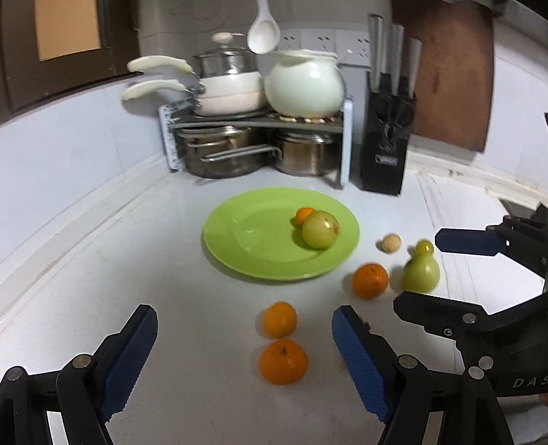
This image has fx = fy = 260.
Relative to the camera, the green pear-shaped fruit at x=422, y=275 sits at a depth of 10.2 inches.
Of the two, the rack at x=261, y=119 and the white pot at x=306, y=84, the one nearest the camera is the white pot.
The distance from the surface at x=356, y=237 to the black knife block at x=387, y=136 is 8.7 inches.
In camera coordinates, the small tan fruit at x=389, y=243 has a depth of 13.3 inches.
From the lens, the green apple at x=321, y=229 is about 12.7 inches away.
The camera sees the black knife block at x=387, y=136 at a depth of 17.1 inches.
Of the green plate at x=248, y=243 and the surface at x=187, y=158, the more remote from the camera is the surface at x=187, y=158.
